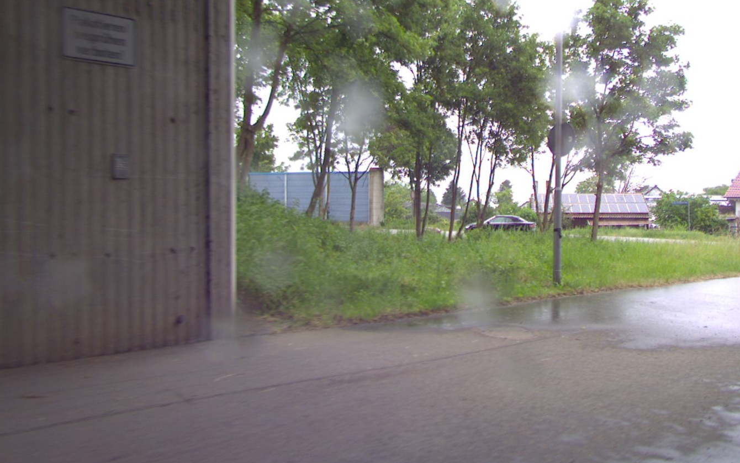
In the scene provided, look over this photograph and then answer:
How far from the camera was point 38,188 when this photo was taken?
4.88m

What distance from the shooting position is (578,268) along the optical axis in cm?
1061

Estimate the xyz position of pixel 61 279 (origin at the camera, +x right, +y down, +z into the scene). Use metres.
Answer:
(-2.67, 0.40, 5.01)

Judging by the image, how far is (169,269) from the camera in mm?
5456

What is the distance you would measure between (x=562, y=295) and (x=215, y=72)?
617cm

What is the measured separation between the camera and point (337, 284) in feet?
26.6

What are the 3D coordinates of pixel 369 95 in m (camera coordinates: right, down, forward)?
(0.01, -3.26, 13.56)

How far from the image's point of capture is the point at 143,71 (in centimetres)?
527

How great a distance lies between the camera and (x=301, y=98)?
30.1 m

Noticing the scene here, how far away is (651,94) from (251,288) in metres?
17.1

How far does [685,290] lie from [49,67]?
32.2 ft

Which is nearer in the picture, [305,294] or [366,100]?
[305,294]

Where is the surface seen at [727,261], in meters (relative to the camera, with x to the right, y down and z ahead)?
(9.31, 0.77, 13.65)

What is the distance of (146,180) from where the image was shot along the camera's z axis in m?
5.33

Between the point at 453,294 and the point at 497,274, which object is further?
the point at 497,274

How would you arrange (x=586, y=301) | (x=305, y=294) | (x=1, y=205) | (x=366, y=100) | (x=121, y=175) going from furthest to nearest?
(x=366, y=100) > (x=586, y=301) > (x=305, y=294) > (x=121, y=175) > (x=1, y=205)

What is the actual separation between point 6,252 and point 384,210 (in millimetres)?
40091

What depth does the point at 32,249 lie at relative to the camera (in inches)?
192

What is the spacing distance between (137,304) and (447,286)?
4.51 m

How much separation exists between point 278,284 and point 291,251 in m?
1.44

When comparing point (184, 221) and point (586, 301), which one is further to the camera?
point (586, 301)

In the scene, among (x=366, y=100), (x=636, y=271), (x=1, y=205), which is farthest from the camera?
(x=366, y=100)

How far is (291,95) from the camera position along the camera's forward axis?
29.9m
